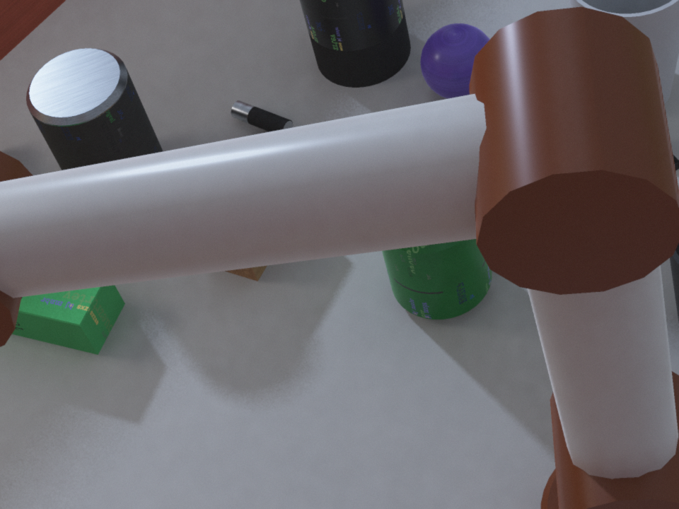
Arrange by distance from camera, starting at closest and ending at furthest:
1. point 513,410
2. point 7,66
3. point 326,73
point 513,410 < point 326,73 < point 7,66

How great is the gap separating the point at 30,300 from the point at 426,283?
0.905 feet

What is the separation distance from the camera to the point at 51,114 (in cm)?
88.5

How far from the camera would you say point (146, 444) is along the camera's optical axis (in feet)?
2.767

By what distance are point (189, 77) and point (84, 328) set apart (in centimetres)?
26.5

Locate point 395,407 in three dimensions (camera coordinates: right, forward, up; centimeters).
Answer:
(3.6, 82.6, -9.8)

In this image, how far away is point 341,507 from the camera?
791 millimetres

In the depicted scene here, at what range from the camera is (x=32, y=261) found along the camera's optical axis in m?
0.571

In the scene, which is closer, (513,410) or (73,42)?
(513,410)

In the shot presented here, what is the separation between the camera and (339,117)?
0.986 metres

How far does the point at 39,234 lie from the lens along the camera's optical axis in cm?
56.5

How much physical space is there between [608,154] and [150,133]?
1.842 feet

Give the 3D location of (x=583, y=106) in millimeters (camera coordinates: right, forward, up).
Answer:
(84, 444, 51)

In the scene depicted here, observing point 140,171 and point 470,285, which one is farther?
point 470,285

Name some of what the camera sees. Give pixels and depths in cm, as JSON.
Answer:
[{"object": "ball", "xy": [451, 59], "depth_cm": 93.1}, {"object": "can", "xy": [90, 109], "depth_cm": 88.1}]

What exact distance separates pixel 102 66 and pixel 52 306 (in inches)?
6.81

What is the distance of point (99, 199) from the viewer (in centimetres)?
55.1

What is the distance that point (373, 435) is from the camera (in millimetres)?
817
